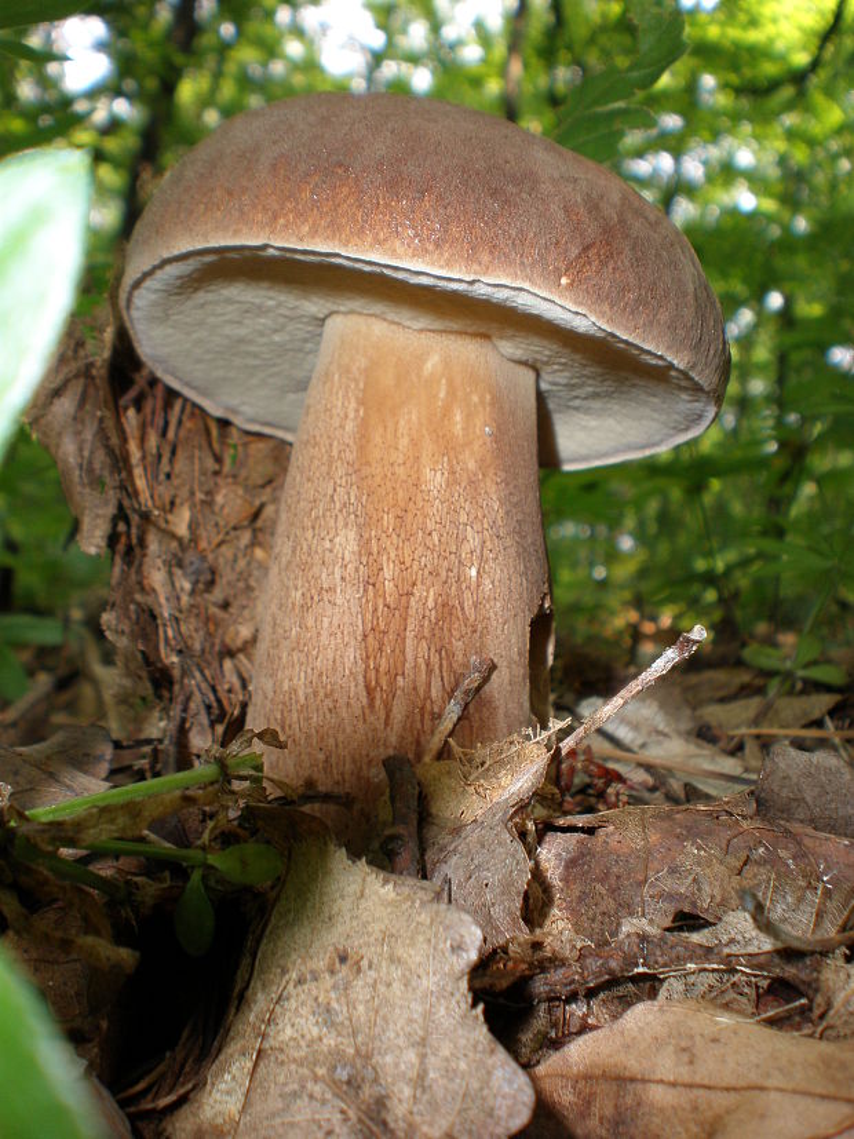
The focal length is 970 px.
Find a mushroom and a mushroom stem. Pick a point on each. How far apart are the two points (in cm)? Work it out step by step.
Mushroom: pixel (412, 391), depth ≈ 18.4 cm
Mushroom stem: pixel (402, 558), depth ≈ 17.9 cm
Offset across the image ≈ 3.2 cm
Depth offset = 18.4 - 17.9 = 0.5 cm
Total distance = √(offset across the image² + depth offset²) = √(3.2² + 0.5²) = 3.2 cm
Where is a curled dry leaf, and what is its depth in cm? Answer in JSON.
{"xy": [482, 831], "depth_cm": 13.5}
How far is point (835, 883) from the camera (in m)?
0.135
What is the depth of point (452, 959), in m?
0.112
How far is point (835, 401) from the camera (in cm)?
26.5
